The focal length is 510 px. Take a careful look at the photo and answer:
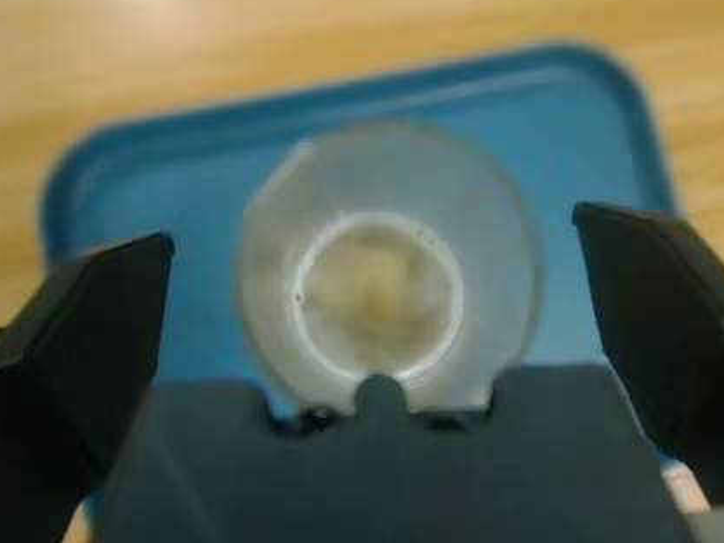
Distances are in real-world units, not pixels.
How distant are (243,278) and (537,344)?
0.119 m

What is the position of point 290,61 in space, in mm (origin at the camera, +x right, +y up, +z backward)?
(-30, 88, -216)

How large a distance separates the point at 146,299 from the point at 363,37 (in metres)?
0.161

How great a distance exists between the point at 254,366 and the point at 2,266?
0.352ft

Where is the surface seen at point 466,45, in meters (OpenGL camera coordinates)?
(0.044, 0.096, -0.219)

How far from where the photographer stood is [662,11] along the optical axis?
22.3 cm

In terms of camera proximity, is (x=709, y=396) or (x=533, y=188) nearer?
(x=709, y=396)

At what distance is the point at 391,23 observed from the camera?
0.219 m

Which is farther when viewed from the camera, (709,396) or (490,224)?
(490,224)

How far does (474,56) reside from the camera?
0.218 m

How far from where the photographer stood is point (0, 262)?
0.204m

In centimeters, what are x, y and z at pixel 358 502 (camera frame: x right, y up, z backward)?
(0.0, -2.1, -4.6)

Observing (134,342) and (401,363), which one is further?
(401,363)

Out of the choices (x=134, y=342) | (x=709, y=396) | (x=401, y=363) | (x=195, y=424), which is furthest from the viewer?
(x=401, y=363)

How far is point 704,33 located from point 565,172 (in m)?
0.092

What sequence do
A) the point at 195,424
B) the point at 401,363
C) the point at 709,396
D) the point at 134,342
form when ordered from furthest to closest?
the point at 401,363 > the point at 134,342 > the point at 709,396 > the point at 195,424

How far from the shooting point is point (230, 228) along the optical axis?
205 millimetres

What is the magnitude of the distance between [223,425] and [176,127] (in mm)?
179

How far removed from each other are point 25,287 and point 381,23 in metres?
0.180

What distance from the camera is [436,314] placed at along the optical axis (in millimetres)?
204

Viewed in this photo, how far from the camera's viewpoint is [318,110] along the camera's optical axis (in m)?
0.210

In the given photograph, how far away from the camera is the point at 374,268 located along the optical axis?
205 millimetres

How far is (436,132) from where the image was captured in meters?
0.212
